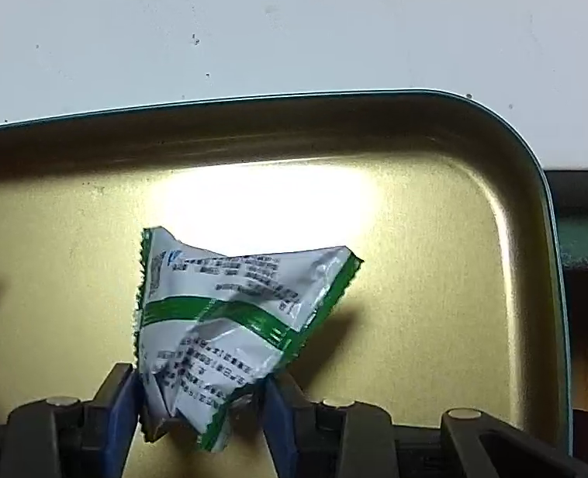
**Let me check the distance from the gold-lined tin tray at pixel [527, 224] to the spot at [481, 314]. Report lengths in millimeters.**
Around 33 mm.

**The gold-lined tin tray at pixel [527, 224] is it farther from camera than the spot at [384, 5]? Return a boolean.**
False

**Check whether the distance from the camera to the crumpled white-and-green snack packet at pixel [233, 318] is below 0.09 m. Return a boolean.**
False

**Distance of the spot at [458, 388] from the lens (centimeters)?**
Roughly 18 cm.

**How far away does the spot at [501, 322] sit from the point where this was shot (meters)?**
That's 0.19 m.

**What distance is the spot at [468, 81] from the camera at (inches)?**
The camera is 9 in from the spot at [468, 81].

